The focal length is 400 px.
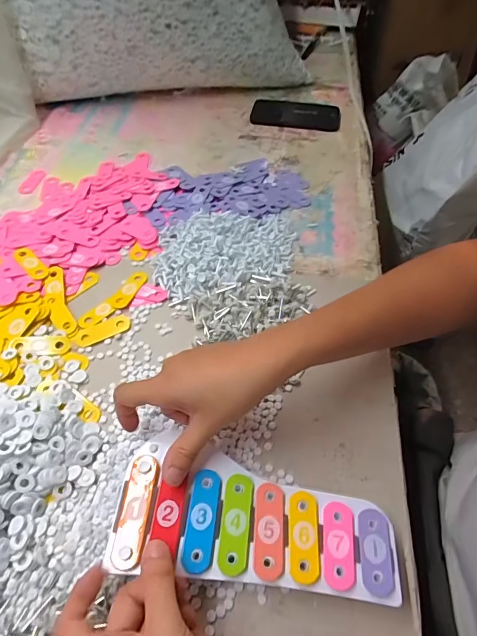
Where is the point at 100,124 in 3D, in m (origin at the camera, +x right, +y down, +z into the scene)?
(-0.253, -0.354, 0.726)

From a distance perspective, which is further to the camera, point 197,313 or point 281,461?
point 197,313

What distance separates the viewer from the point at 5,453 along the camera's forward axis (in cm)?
35.6

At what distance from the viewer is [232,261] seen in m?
0.524

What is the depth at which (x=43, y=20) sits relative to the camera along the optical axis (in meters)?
0.613

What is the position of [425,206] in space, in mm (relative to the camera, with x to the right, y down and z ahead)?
(310, -185, 657)

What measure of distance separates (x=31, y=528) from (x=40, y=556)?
2.5 centimetres

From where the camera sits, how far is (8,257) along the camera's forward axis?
1.712 ft

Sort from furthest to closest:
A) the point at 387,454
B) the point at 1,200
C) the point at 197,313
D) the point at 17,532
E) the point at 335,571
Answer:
the point at 1,200 → the point at 197,313 → the point at 387,454 → the point at 17,532 → the point at 335,571

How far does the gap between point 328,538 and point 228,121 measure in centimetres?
69.1

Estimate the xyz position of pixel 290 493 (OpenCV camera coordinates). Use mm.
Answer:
(45, 151, 342)

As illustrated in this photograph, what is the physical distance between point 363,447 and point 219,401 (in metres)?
0.170

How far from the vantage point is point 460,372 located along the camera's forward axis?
1.186 m

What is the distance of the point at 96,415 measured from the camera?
0.416 meters

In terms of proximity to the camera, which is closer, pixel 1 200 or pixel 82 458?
pixel 82 458

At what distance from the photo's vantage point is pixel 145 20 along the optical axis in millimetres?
614

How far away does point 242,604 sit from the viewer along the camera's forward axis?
1.054ft

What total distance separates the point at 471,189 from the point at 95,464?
582mm

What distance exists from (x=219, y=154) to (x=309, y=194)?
0.606 feet

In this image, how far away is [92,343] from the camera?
1.530ft

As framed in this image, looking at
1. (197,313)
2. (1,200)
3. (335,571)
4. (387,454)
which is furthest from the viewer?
(1,200)

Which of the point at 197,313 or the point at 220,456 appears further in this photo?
the point at 197,313

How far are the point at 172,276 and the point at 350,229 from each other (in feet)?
0.861
